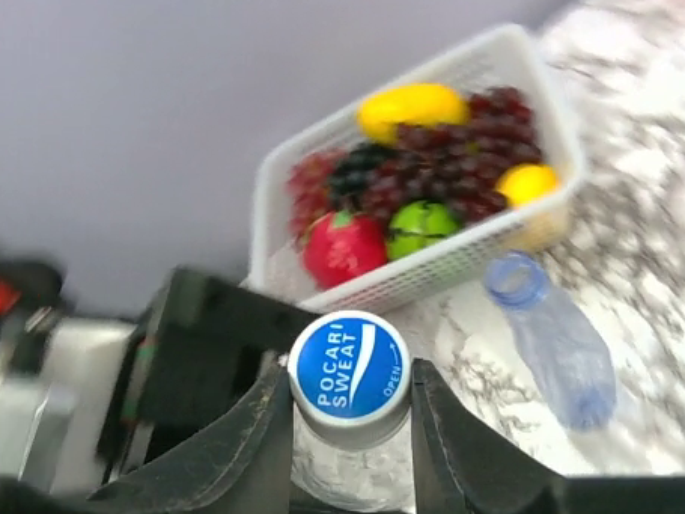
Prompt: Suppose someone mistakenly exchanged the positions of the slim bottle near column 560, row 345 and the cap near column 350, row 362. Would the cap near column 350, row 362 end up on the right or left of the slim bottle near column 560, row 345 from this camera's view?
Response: Right

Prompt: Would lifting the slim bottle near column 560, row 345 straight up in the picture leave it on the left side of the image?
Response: No

